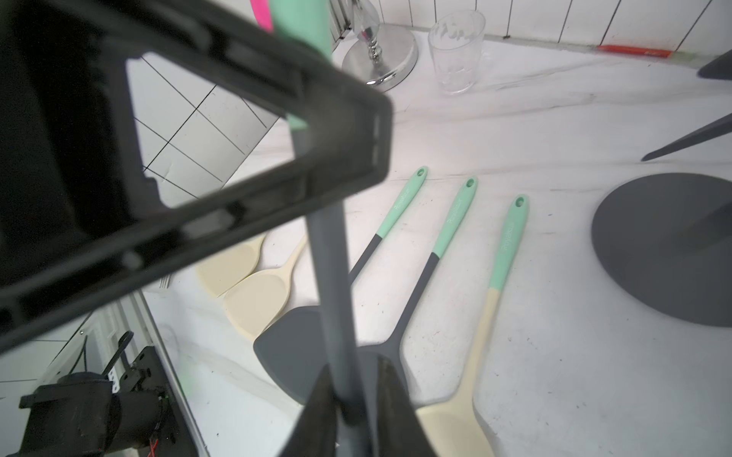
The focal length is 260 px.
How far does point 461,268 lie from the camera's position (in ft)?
0.996

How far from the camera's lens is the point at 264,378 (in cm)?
34.2

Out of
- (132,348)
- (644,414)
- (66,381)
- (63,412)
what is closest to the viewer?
(644,414)

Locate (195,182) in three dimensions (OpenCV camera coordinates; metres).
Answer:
(-0.358, -0.094, 0.570)

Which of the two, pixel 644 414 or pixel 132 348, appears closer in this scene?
pixel 644 414

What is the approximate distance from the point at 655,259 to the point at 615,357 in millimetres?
96

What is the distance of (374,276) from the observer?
34.0 cm

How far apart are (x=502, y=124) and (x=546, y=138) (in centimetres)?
5.6

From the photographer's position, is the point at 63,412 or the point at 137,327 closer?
the point at 63,412

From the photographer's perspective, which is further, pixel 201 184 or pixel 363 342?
pixel 201 184

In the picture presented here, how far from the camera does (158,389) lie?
376 millimetres

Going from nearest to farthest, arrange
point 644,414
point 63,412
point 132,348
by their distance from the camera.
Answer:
point 644,414 → point 63,412 → point 132,348

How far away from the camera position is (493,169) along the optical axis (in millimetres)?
337

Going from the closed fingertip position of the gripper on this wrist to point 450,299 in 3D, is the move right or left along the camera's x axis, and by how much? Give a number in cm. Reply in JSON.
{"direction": "right", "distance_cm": 10.9}

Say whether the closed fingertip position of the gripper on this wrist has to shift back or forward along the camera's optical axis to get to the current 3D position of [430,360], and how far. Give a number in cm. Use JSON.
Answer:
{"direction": "forward", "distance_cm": 18.4}

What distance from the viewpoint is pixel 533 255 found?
0.925 ft

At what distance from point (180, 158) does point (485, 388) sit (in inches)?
24.82

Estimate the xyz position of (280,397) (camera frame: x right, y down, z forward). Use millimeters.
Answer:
(-95, 200, 324)

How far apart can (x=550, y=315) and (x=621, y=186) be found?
0.154m

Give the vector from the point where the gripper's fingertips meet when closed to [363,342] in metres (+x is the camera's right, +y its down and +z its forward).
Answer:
(0.009, 0.079, 0.216)

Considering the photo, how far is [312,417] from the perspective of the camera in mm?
67

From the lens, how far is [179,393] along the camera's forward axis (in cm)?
37.7

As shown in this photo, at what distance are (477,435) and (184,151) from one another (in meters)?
0.643

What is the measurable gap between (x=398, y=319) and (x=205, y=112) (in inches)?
20.84

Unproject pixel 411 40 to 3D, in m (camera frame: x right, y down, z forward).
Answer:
(0.103, -0.320, 0.466)

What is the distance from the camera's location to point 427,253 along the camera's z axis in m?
0.326

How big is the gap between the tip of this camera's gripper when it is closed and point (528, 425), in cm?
23.8
